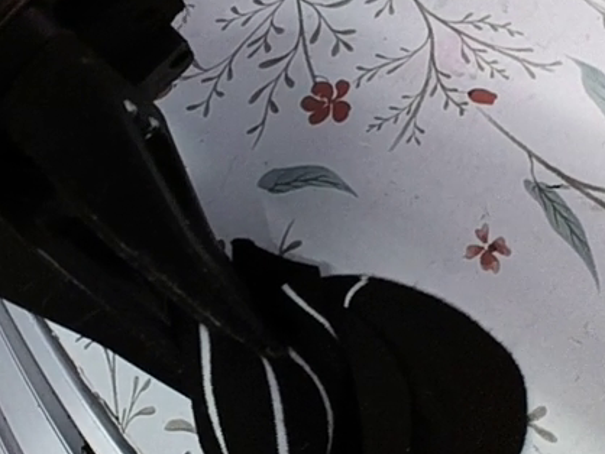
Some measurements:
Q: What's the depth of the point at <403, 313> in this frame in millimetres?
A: 112 mm
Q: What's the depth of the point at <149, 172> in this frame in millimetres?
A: 83 mm
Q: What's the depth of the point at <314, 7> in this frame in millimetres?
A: 173 mm
